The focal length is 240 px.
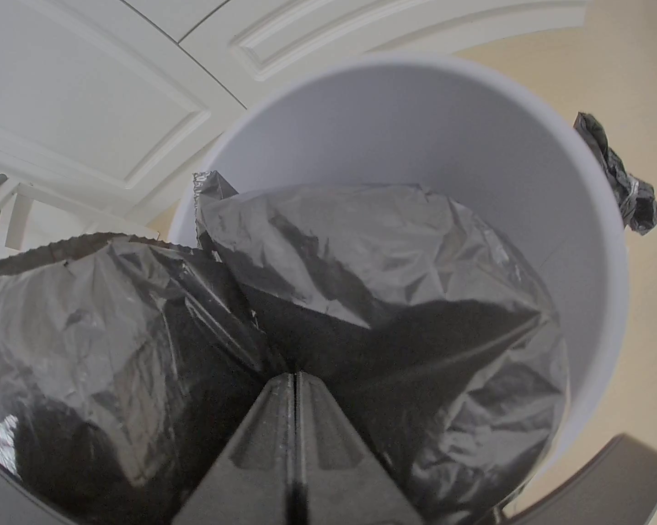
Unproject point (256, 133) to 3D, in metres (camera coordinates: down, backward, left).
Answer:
(-0.085, -0.138, 0.045)

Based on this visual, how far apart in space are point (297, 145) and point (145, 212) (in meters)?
0.617

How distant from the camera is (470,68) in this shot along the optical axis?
83 millimetres

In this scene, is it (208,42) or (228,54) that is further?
(228,54)

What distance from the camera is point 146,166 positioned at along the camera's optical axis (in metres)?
0.395

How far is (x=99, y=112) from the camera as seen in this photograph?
238 mm

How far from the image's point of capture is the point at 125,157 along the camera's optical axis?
34.8 centimetres

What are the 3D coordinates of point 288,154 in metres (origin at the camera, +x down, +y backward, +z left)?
(-0.079, -0.162, 0.027)

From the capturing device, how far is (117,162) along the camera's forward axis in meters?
0.349

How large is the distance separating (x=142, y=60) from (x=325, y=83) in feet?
1.078

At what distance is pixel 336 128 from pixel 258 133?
5.3cm

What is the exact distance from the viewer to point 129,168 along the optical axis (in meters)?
0.378

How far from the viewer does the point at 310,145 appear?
0.161 m

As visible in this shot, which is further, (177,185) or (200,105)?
(177,185)

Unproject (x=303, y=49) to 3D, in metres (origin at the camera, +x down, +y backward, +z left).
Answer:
(-0.327, -0.286, 0.026)

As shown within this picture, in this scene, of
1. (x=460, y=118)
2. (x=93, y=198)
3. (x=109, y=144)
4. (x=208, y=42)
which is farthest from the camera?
(x=93, y=198)

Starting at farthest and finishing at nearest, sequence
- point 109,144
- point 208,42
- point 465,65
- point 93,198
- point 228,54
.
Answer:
point 93,198 → point 109,144 → point 228,54 → point 208,42 → point 465,65

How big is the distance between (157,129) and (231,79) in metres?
0.171

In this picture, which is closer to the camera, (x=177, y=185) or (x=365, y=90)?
(x=365, y=90)

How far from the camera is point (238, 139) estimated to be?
0.441ft

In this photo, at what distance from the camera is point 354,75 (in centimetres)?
11.3

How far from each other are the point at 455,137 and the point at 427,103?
1.01 inches

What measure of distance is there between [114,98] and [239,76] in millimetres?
214
